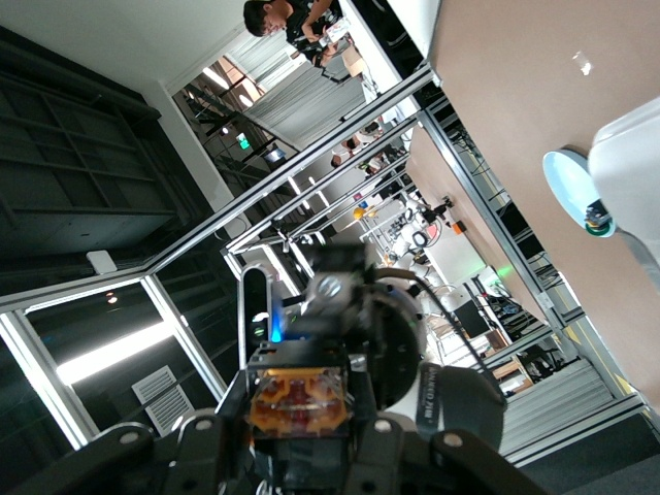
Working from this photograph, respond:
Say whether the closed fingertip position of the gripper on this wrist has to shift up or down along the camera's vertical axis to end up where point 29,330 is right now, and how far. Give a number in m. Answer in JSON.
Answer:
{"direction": "down", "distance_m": 0.126}

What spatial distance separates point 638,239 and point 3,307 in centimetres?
114.1

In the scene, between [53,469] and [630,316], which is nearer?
[53,469]

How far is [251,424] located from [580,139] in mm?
698

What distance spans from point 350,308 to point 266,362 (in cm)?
8.4

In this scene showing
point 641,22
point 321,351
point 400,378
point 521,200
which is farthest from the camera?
point 521,200

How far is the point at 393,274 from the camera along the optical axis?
0.307 meters

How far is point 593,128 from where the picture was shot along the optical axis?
1.916 ft

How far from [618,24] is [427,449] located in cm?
51.7

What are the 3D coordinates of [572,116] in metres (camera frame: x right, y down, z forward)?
(0.372, -0.207, 0.613)

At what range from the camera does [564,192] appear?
77.7 cm

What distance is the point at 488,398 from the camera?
0.346 metres

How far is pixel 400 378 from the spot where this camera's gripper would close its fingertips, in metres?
0.110

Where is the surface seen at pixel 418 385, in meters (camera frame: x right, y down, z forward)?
(0.075, 0.119, 0.350)

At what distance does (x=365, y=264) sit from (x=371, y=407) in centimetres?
12.1

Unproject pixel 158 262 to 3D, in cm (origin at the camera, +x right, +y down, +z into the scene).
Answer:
(-60.5, 4.6, 138.1)

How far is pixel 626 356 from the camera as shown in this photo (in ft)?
3.489

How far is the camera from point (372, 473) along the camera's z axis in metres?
0.090

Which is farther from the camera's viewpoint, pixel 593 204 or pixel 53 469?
pixel 593 204

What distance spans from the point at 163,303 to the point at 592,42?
134.0 cm

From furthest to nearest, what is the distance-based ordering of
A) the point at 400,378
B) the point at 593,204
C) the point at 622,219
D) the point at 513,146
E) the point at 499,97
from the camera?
1. the point at 513,146
2. the point at 499,97
3. the point at 593,204
4. the point at 622,219
5. the point at 400,378

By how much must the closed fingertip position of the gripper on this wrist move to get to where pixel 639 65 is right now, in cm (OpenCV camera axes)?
(34.7, -26.1, 26.9)

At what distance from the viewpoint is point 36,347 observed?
892mm

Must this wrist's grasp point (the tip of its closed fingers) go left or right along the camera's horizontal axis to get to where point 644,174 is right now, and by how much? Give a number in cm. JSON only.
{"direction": "right", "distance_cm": 21.8}

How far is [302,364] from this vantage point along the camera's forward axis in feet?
0.440

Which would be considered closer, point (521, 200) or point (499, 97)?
point (499, 97)

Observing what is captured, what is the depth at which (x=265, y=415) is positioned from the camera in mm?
129
